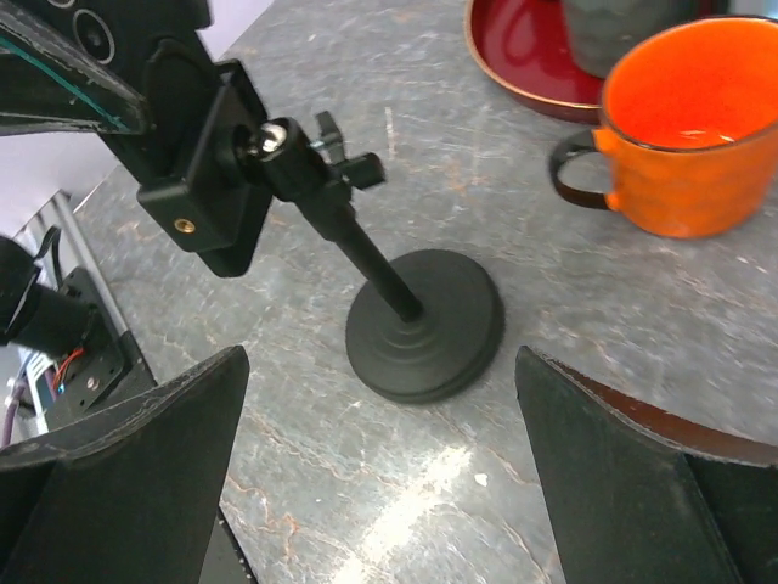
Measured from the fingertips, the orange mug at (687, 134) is 26.9 cm away.
